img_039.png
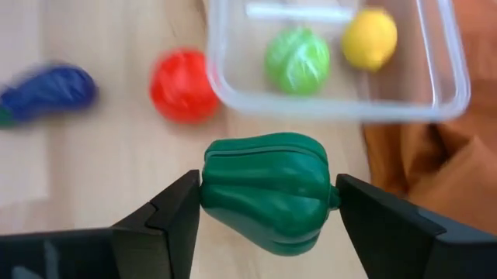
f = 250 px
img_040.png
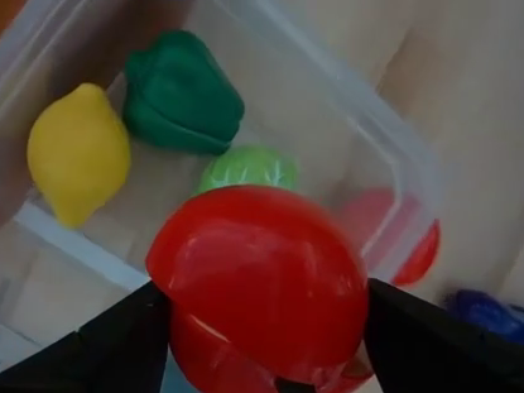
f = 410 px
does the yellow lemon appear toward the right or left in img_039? Right
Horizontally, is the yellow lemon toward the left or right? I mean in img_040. Left
